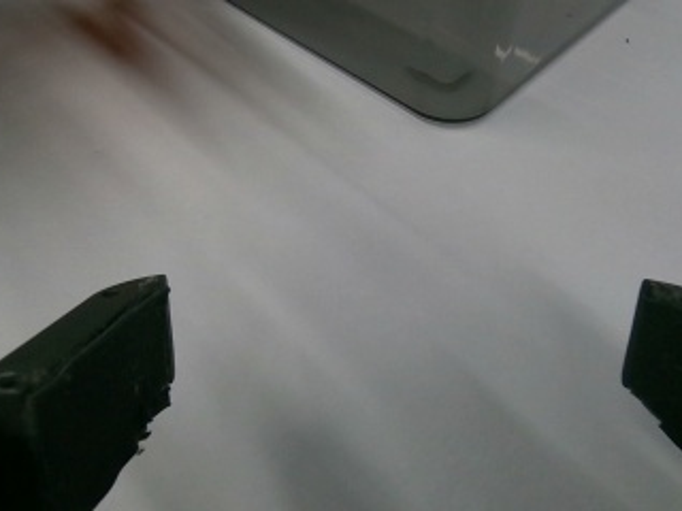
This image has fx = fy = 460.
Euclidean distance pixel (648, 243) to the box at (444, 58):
10.9 cm.
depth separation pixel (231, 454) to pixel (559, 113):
6.1 cm.
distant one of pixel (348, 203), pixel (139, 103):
Pixel (139, 103).
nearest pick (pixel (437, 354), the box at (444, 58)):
Pixel (437, 354).
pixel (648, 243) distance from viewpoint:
14.4 cm.
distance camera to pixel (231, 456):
11.6 cm.
